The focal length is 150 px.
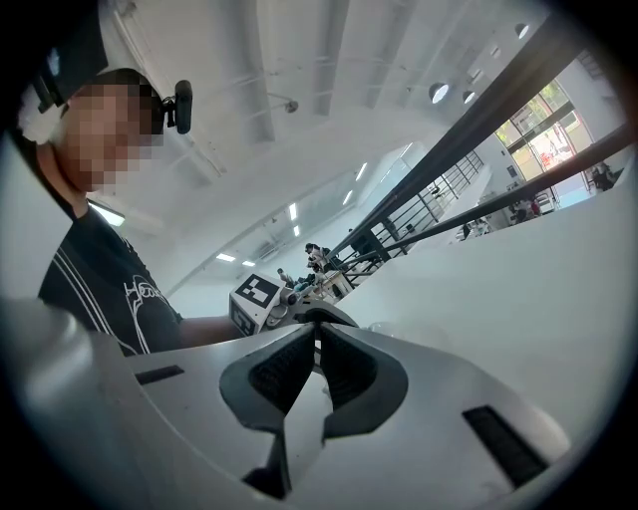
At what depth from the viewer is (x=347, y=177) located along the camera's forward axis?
4866 mm

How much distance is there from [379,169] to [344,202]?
1.994m

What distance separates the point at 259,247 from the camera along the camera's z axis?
5.448 meters

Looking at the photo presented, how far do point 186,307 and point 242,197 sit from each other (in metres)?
3.497

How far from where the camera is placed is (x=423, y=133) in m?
3.301

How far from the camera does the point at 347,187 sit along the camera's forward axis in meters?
5.326

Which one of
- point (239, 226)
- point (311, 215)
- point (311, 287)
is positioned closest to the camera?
point (311, 287)

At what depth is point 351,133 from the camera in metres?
2.946

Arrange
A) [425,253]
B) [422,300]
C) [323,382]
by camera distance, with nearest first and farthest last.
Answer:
[323,382] < [422,300] < [425,253]

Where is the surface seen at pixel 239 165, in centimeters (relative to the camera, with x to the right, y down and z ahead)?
(-158.8, -174.0, 257.1)

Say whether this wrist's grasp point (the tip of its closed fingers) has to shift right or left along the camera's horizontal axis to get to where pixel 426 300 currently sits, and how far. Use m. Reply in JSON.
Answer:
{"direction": "right", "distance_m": 0.234}

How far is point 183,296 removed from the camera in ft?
10.924

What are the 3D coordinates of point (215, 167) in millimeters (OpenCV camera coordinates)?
(-1869, -1536, 2200)

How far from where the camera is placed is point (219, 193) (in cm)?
248.7

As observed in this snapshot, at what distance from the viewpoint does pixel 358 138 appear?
2956mm

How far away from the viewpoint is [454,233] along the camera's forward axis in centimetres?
258.5

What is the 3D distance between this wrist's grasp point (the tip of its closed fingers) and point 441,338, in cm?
21.0

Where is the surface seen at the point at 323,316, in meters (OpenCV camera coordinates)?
(0.008, 0.110, 0.247)

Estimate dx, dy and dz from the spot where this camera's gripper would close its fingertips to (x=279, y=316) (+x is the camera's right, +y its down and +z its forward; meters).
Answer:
(-0.051, 0.041, 0.102)

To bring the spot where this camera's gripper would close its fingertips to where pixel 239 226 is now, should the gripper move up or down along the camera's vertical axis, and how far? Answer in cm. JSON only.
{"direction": "up", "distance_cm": 52.1}

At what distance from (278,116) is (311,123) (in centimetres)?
97.1

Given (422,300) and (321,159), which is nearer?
(422,300)

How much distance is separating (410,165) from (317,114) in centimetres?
397.1

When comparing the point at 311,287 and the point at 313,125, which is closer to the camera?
the point at 311,287

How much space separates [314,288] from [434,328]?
1549 mm

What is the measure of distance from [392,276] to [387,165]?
6.305 meters
